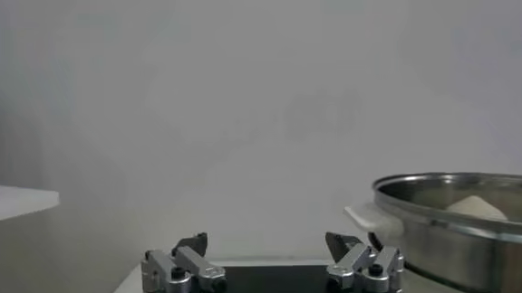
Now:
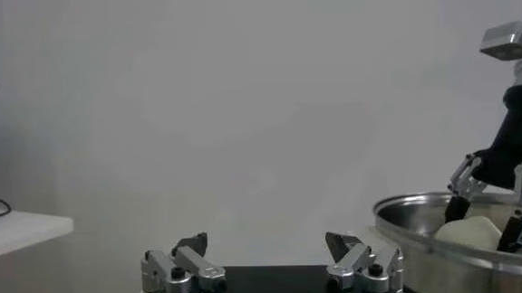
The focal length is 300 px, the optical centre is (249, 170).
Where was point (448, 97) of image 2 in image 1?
[446, 79]
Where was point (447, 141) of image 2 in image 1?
[443, 124]
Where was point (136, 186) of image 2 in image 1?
[126, 165]
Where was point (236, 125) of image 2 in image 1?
[231, 103]
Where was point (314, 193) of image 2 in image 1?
[310, 174]
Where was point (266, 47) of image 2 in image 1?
[264, 22]
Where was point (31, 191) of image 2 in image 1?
[15, 168]
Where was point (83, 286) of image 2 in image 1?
[71, 266]
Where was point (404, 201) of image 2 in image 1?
[405, 180]
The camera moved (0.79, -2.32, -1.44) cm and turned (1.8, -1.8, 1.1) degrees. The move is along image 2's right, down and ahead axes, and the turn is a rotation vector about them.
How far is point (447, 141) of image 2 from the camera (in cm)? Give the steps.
Same point in image 1: (443, 124)
Lens distortion: small
With the camera's turn undone = (443, 124) rotated by (-1.8, 1.8, -1.1) degrees = (455, 129)
Shift in y = 129 - 141 = -12 px
Pixels from centre = 129 - 170 = -41 px
Depth = (focal length * move down - pixels from centre * move ahead) / shift = (300 * (-2.32) - (-41) * (-1.44)) / (-12) = (-696 - 59.04) / (-12) = -755.04 / (-12) = 62.9 cm
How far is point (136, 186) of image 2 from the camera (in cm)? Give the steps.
Same point in image 1: (126, 165)
Lens distortion: small
With the camera's turn undone = (126, 165) rotated by (-1.8, 1.8, -1.1) degrees = (137, 177)
Shift in y = 177 - 186 = -9 px, too small to triangulate
Depth by eye ≈ 67.8 cm
